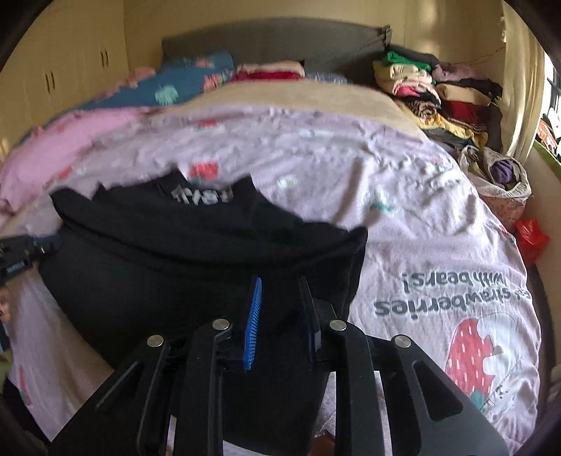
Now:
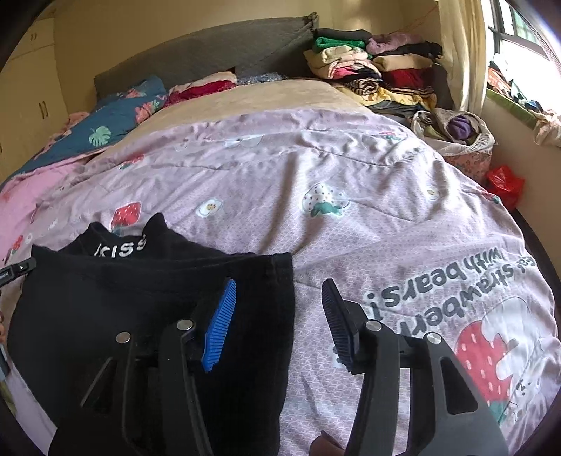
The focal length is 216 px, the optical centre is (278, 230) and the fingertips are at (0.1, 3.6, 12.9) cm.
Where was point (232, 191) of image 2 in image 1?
[308, 175]
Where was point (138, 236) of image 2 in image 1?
[221, 190]
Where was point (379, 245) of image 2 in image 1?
[416, 242]
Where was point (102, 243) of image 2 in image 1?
[183, 186]
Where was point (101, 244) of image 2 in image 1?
[181, 187]
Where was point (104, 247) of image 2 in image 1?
[186, 190]
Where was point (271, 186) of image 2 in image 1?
[341, 178]
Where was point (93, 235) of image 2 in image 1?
[173, 178]
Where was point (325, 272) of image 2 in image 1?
[377, 249]
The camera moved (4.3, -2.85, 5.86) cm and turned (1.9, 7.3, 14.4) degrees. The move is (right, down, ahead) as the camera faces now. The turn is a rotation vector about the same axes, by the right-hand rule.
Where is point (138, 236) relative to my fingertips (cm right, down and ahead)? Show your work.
In image 1: (221, 190)
Lens distortion: too large to triangulate
Estimated depth: about 21.8 cm
Right of the camera: about -16.7 cm
Down from the camera: about 0.8 cm
From the fingertips = (right, down, depth) - fingertips = (-16.7, 0.8, 21.8) - (0.1, 3.6, 12.9) = (-16.8, -2.8, 8.9) cm
Between the fingers? no
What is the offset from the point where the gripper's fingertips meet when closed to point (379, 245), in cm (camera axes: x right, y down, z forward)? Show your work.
In image 1: (416, 242)
Lens distortion: too large to triangulate
Estimated depth: about 17.8 cm
Right of the camera: about 9.0 cm
Down from the camera: about 1.4 cm
From the fingertips = (right, down, depth) - fingertips = (9.0, 1.4, 17.8) - (0.1, 3.6, 12.9) = (8.9, -2.2, 4.9) cm
Between the fingers? no
